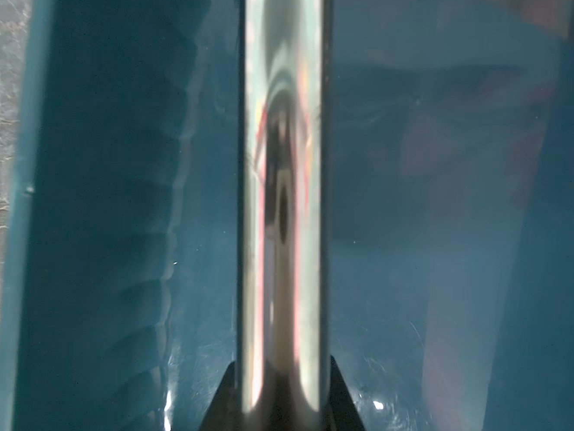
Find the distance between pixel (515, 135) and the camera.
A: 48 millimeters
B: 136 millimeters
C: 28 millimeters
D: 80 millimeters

B

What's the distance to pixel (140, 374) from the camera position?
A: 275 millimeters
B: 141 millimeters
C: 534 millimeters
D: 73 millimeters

B

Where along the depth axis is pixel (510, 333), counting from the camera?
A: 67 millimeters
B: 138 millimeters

B

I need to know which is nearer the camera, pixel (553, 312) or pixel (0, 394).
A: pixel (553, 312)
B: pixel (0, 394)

B

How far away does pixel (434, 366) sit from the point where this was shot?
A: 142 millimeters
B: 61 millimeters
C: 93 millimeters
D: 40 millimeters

A

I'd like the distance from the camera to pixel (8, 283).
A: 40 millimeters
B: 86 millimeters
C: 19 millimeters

B

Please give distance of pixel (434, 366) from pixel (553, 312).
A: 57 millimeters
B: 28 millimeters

A

